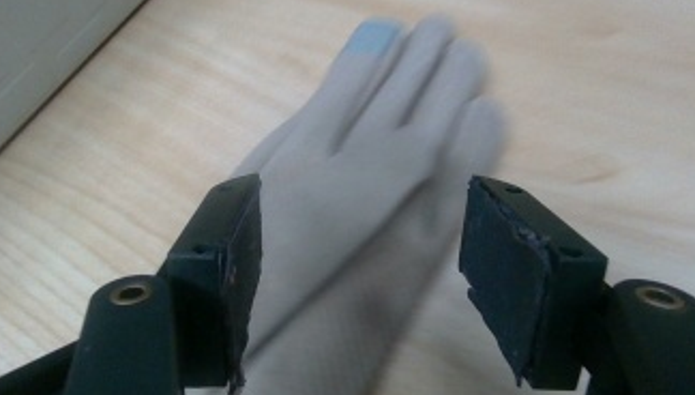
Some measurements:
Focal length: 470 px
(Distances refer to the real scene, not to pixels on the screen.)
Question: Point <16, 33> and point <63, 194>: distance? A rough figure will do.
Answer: Roughly 7 centimeters

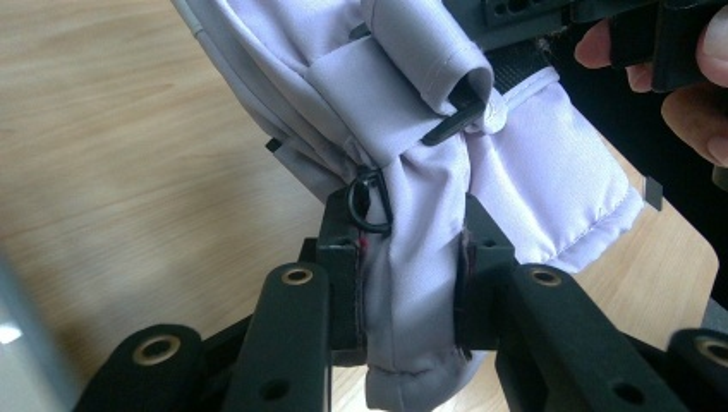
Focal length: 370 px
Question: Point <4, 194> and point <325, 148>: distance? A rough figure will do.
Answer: Roughly 20 centimeters

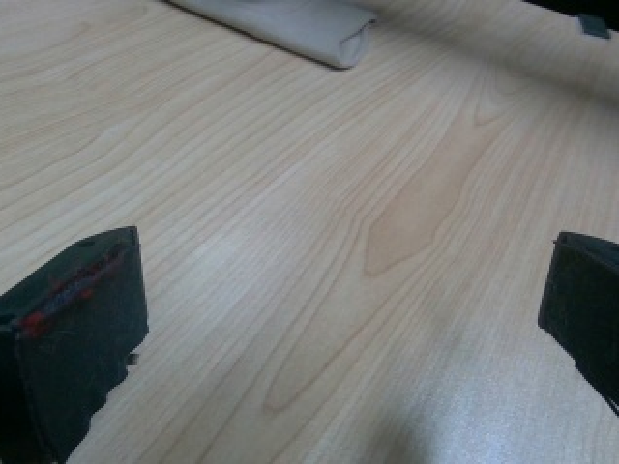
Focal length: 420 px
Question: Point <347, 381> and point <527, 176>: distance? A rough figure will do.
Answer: Roughly 14 centimeters

